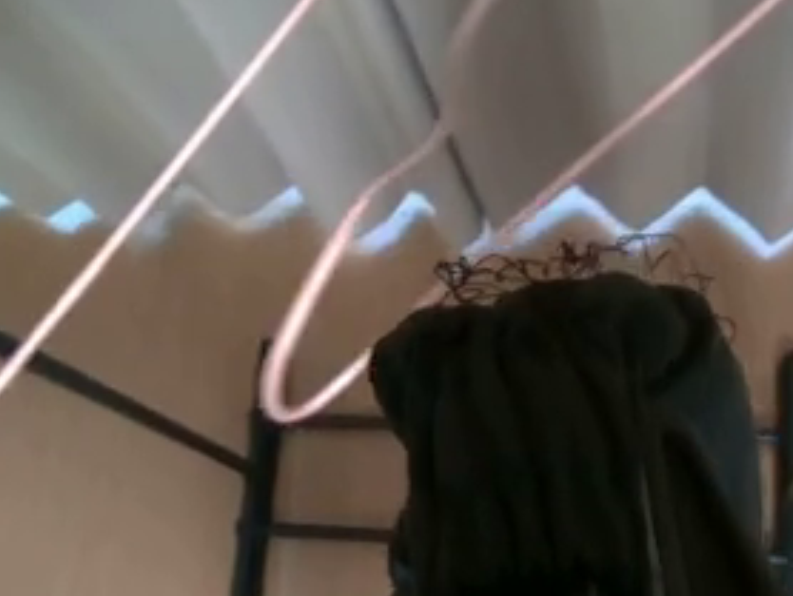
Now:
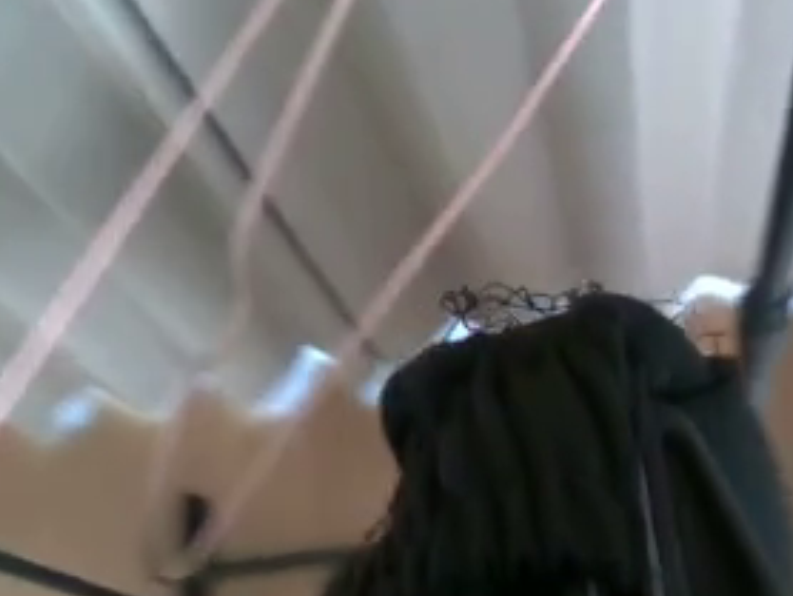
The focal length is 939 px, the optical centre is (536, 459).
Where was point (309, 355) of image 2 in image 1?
[413, 206]
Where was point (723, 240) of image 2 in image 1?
out of view
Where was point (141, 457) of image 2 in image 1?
[230, 299]
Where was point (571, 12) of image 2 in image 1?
out of view
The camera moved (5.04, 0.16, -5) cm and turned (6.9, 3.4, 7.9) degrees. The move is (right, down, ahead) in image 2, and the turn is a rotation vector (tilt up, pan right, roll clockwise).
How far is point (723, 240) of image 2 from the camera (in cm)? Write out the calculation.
Match in image 1: out of view, so can't triangulate
Estimated depth ≈ 128.7 cm
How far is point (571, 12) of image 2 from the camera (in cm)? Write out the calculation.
Match in image 1: out of view, so can't triangulate
Estimated depth ≈ 85.9 cm
